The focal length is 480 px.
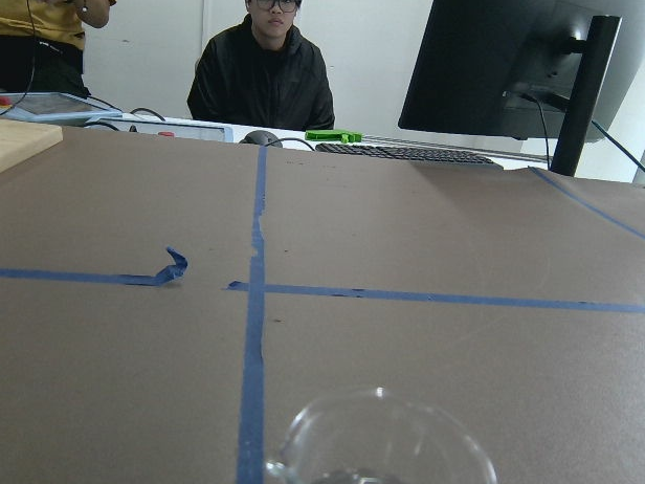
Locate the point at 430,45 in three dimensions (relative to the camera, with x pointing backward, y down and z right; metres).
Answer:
(-0.692, -0.281, 0.155)

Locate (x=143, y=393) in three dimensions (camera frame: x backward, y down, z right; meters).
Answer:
(-0.210, 0.066, -0.077)

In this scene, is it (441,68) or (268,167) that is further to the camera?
(441,68)

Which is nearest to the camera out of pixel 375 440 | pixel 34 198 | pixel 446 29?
pixel 375 440

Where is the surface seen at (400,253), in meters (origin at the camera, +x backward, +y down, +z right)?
(-0.390, 0.009, 0.063)

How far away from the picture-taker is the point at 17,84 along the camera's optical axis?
1484 millimetres

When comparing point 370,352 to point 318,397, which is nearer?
point 318,397

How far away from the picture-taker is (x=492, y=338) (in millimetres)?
289

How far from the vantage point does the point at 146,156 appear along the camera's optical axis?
54.8 centimetres

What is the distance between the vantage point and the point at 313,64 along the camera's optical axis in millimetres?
1435

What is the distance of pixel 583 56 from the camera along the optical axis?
0.747m

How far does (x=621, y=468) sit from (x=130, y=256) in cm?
29.6

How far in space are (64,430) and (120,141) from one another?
472 millimetres

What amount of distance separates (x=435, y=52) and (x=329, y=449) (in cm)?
63.8

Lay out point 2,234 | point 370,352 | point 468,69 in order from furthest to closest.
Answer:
point 468,69 > point 2,234 > point 370,352

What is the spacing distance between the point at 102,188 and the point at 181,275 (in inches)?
7.36

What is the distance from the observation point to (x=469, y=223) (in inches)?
18.99

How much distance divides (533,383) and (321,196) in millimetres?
295

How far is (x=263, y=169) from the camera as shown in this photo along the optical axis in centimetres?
56.6

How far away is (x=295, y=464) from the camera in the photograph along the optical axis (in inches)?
7.32

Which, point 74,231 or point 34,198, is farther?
point 34,198

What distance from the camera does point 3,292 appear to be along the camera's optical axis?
0.870ft

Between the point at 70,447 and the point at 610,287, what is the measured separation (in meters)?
0.381
